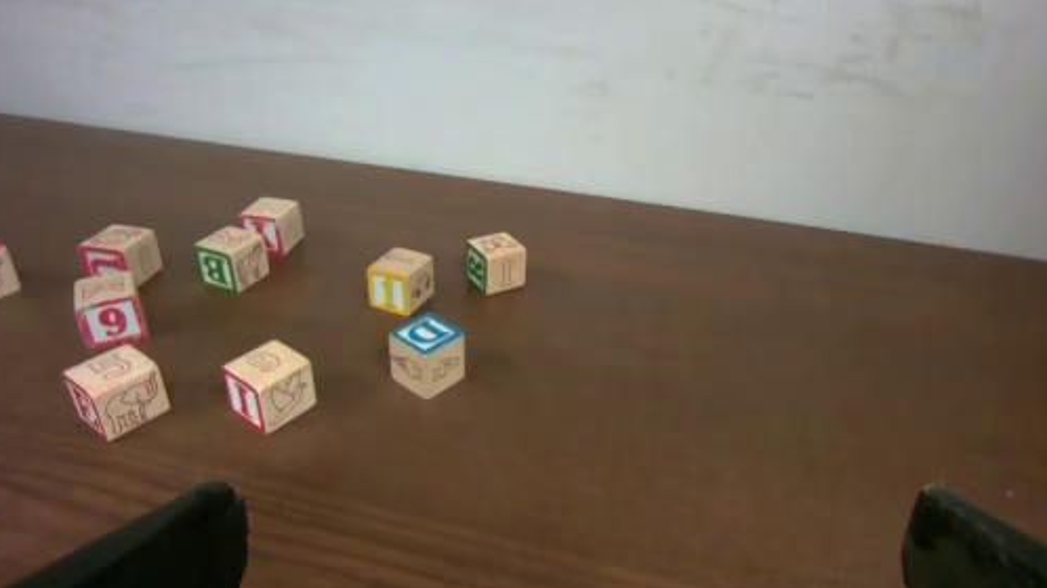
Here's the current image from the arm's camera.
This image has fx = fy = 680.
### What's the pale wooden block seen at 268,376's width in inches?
about 1.7 inches

